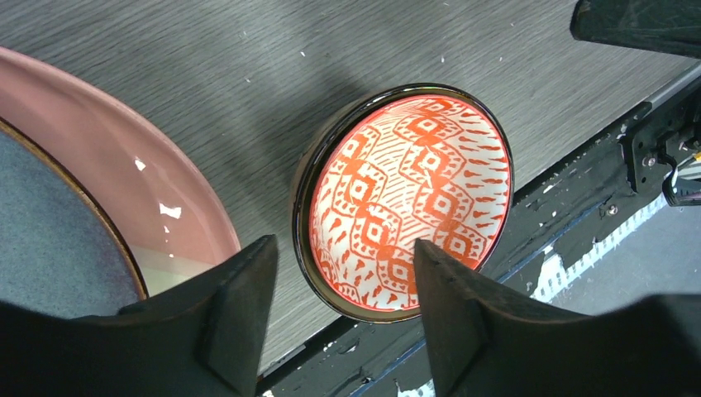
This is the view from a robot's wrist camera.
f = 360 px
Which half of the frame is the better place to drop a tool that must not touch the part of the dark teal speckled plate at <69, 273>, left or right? right
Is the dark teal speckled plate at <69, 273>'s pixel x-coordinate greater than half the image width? no
